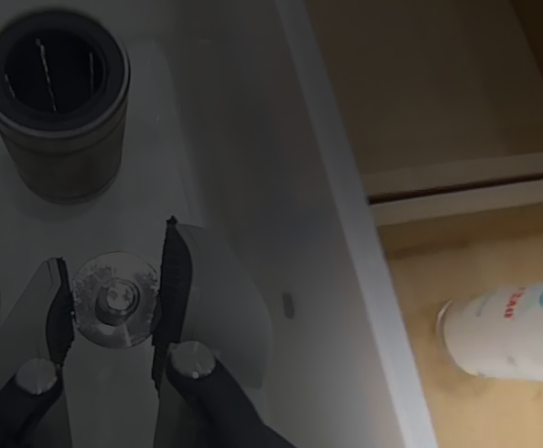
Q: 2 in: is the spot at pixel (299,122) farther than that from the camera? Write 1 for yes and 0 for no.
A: 1
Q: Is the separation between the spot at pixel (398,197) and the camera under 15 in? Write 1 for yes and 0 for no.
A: 1
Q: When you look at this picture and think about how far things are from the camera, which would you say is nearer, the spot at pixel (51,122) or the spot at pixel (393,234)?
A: The spot at pixel (51,122).
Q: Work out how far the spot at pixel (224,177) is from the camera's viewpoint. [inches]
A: 7.8 in.
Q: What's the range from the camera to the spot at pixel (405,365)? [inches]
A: 4.7 in.
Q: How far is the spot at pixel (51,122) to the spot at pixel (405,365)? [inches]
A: 4.9 in.
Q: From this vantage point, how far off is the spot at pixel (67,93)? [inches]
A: 6.7 in.
